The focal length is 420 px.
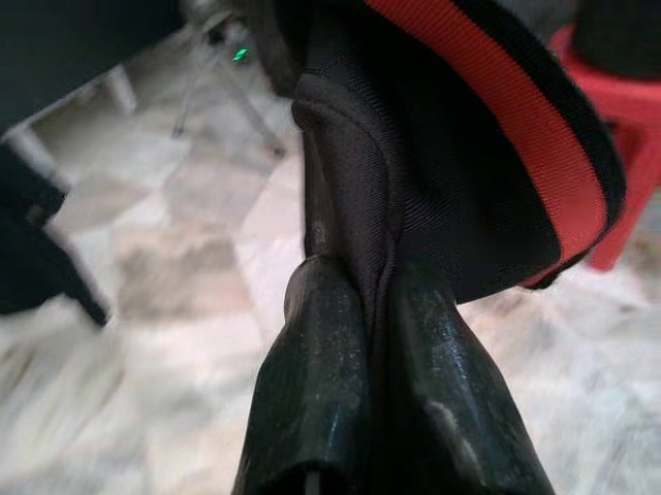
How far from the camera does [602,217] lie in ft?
0.319

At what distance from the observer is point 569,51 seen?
33.97 inches

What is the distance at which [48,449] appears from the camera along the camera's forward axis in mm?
780

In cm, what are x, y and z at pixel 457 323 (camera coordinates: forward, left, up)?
(6.6, -2.0, -1.2)

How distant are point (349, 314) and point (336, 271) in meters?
0.012

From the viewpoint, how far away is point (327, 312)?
0.066 meters

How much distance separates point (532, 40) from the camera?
75 millimetres

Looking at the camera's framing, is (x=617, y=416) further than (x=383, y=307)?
Yes

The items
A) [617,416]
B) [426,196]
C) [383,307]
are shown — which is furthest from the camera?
[617,416]

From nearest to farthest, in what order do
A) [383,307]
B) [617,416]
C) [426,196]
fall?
[383,307]
[426,196]
[617,416]

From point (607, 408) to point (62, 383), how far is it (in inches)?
43.07

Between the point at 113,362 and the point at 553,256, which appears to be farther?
the point at 113,362

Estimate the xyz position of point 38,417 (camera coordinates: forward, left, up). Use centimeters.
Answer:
(81.0, 57.4, -33.1)

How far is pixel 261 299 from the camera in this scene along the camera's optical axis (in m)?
0.959

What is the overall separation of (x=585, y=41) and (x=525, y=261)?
950mm

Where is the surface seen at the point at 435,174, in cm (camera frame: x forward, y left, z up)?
(10.1, -2.5, 1.8)

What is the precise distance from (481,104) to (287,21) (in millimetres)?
58

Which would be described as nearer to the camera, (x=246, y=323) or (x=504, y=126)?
(x=504, y=126)

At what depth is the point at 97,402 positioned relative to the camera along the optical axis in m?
0.821

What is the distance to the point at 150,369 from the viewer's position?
0.856m

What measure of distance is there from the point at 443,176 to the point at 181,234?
42.10 inches

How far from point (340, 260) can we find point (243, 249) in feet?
3.269

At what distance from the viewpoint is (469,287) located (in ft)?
0.370
